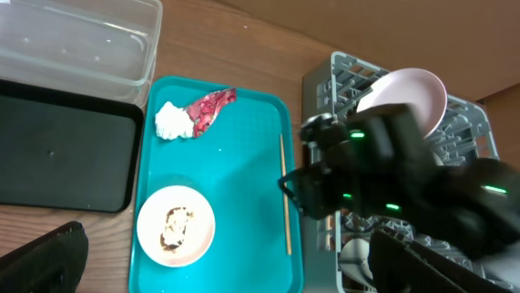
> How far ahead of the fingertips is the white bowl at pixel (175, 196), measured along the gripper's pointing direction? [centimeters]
32.3cm
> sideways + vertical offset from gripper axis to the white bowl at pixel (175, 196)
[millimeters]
Left 90mm and down 237mm
